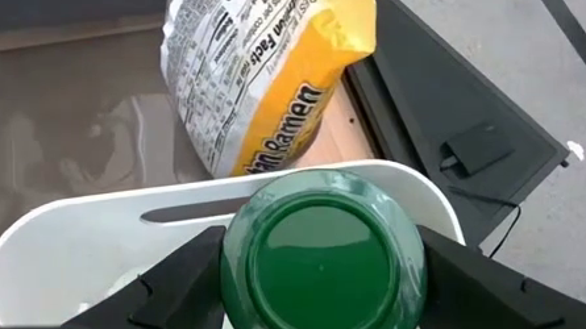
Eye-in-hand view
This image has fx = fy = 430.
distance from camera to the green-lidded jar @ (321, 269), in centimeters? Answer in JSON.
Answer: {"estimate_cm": 8.7}
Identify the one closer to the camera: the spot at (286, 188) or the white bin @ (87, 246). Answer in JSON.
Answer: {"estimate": "spot at (286, 188)"}
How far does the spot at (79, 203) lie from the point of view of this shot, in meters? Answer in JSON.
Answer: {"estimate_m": 0.119}
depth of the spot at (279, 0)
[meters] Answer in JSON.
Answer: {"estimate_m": 0.105}
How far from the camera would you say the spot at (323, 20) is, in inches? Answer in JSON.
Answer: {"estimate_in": 3.6}
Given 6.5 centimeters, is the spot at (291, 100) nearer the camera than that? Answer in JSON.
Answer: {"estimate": false}
